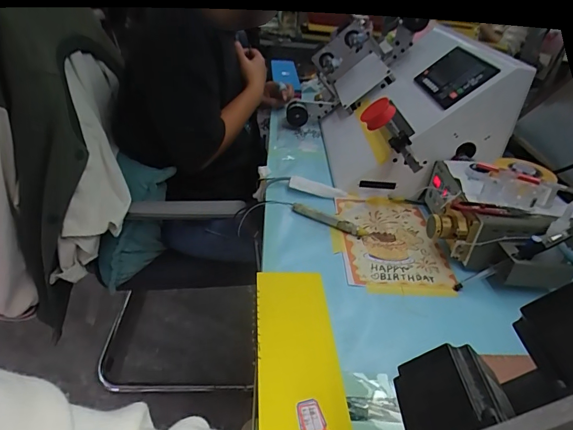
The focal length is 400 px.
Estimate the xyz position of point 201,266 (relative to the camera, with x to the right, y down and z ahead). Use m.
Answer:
(-0.201, 0.122, 0.962)

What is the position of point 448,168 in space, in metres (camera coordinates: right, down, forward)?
(0.257, -0.073, 0.640)

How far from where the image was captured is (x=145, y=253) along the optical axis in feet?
2.966

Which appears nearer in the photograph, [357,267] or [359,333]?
[359,333]

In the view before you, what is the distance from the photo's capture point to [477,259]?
548 mm

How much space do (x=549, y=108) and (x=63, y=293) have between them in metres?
1.118

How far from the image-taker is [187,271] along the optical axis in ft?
3.109

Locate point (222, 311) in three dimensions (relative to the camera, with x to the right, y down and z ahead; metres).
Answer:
(-0.213, 0.319, 1.343)

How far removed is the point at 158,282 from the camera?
3.122 feet

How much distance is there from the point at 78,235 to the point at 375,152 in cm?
58.5

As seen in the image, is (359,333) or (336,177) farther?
(336,177)

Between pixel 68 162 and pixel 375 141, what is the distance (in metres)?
0.560

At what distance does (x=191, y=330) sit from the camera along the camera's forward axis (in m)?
1.301

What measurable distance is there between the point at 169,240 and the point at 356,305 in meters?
0.579

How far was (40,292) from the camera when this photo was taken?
86.1 centimetres

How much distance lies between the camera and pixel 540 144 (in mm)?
873

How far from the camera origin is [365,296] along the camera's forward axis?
50.6 cm

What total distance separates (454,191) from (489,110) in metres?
0.174

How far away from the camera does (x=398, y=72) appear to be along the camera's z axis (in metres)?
0.921

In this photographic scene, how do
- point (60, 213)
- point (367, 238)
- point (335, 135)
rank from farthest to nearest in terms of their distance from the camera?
point (335, 135) > point (60, 213) > point (367, 238)

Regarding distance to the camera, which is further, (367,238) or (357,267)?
(367,238)

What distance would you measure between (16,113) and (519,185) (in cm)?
80.5

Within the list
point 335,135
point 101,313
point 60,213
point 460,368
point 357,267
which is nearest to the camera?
point 460,368
